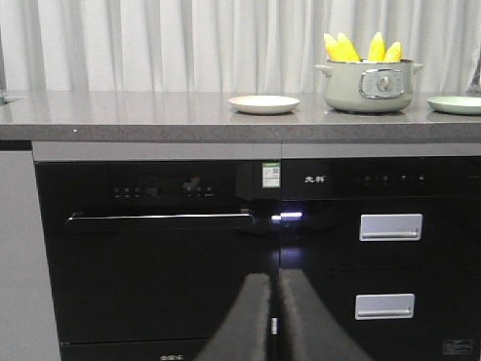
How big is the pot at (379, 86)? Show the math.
Actual size ≈ 22.6 cm
Edges: (326, 87), (412, 86)
Apparent size = √((412 - 326)² + (87 - 86)²) = 86 px
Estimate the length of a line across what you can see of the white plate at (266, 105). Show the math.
Actual size ≈ 17.2 cm
Edges: (232, 105), (297, 105)
Apparent size = 297 - 232 = 65 px
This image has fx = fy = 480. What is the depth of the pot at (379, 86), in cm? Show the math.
Depth = focal length × actual size / apparent size = 480 × 22.6 / 86 = 126.1 cm
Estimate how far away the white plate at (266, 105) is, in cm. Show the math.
Depth = focal length × actual size / apparent size = 480 × 17.2 / 65 = 127.0 cm
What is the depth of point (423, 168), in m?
1.238
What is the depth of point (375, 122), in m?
1.193
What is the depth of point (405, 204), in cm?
126.4
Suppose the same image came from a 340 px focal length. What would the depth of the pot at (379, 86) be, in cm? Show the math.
Depth = focal length × actual size / apparent size = 340 × 22.6 / 86 = 89.3 cm
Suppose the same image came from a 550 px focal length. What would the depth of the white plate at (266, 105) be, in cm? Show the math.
Depth = focal length × actual size / apparent size = 550 × 17.2 / 65 = 145.5 cm
